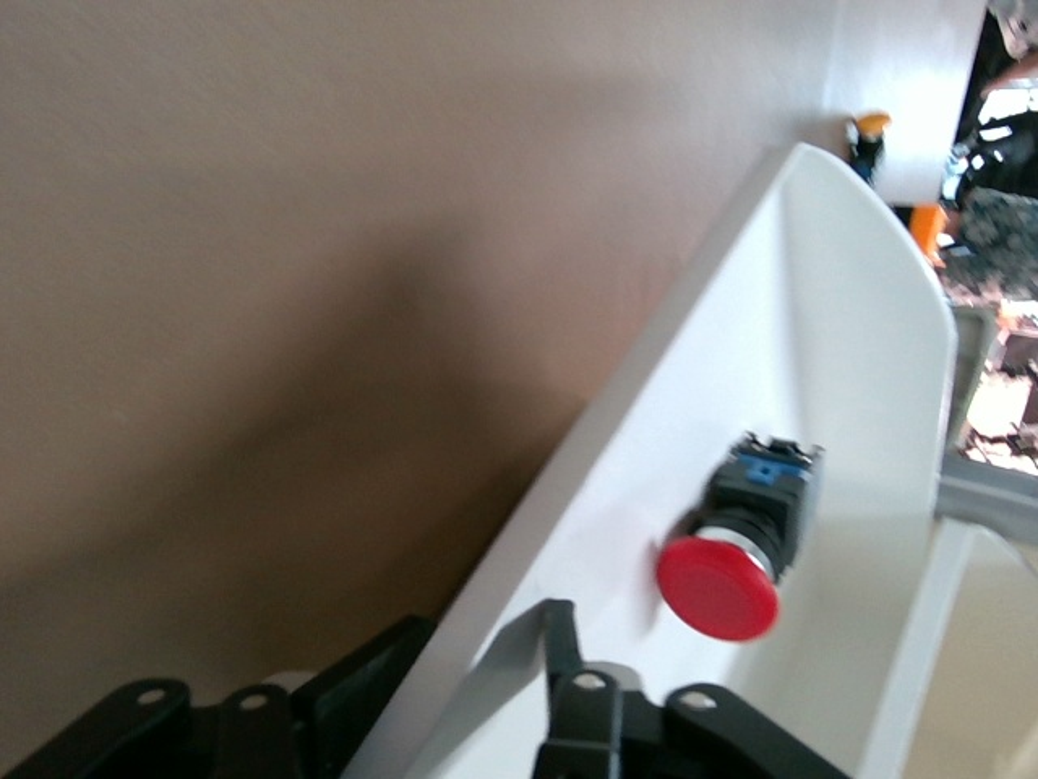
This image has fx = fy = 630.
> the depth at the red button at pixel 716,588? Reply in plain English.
The distance between the lens and the red button at pixel 716,588 is 7.7 inches.
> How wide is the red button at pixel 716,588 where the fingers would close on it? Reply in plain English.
For the red button at pixel 716,588, the width is 1.5 inches.
